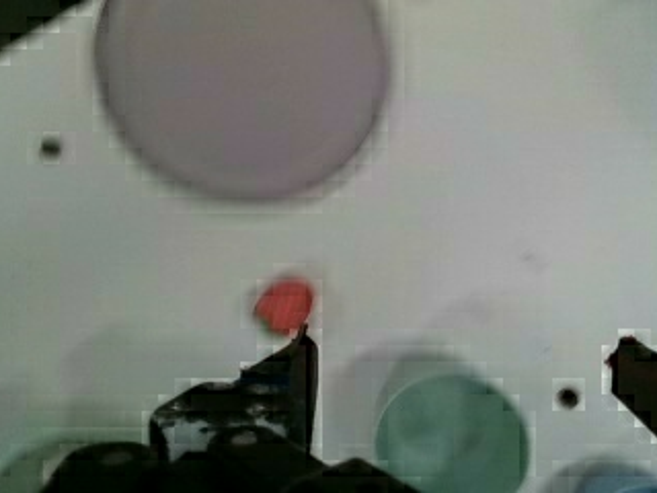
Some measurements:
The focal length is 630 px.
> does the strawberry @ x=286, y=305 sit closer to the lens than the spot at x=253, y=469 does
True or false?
False.
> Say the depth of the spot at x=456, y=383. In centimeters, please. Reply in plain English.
The distance between the lens and the spot at x=456, y=383 is 53.4 cm.
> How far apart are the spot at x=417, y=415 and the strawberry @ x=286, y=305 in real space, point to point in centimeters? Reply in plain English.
The spot at x=417, y=415 and the strawberry @ x=286, y=305 are 14.5 cm apart.
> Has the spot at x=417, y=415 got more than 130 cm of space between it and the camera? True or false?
False.
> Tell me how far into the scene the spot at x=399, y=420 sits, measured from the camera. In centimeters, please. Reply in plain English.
The scene depth at the spot at x=399, y=420 is 53.4 cm.
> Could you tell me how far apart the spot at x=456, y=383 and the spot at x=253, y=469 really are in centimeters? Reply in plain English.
The direct distance between the spot at x=456, y=383 and the spot at x=253, y=469 works out to 46.4 cm.
